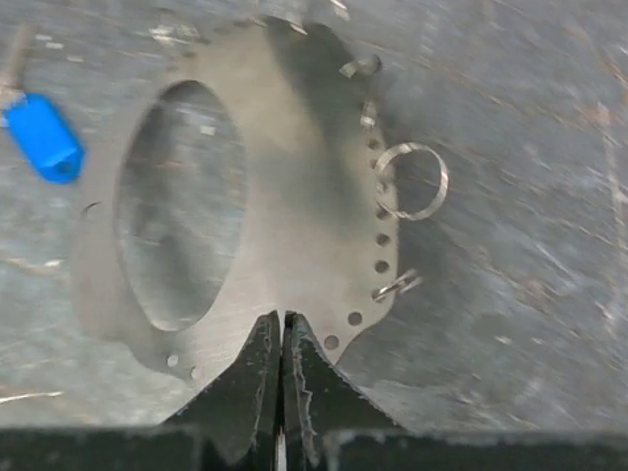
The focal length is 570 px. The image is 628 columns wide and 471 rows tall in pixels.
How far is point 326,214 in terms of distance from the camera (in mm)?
221

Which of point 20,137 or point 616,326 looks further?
point 20,137

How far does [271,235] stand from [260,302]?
27mm

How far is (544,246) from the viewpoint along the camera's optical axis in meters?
0.218

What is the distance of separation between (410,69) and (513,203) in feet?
0.225

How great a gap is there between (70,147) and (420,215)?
0.154 meters

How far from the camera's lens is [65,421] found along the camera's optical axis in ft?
0.761

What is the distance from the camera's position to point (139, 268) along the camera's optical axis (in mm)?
239

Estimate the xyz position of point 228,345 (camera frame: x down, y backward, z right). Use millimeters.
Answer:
(43, -223, -34)

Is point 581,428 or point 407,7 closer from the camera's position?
point 581,428

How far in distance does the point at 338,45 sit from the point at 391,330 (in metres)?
0.117

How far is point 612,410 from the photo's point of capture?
20.4 cm

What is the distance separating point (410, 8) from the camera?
9.52 inches

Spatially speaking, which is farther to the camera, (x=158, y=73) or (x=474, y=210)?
(x=158, y=73)

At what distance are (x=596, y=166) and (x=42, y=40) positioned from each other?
0.812ft

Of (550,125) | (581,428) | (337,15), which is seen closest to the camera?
(581,428)

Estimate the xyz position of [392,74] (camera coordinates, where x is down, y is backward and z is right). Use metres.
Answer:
(-0.066, -0.238, 0.032)

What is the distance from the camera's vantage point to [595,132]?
223 mm

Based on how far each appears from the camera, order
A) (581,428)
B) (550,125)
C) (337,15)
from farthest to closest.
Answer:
(337,15) → (550,125) → (581,428)

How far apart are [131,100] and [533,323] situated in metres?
0.192

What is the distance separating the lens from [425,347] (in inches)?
8.55

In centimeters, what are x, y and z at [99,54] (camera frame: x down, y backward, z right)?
(-8.3, -26.0, -9.8)

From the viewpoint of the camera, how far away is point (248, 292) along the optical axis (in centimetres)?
22.6
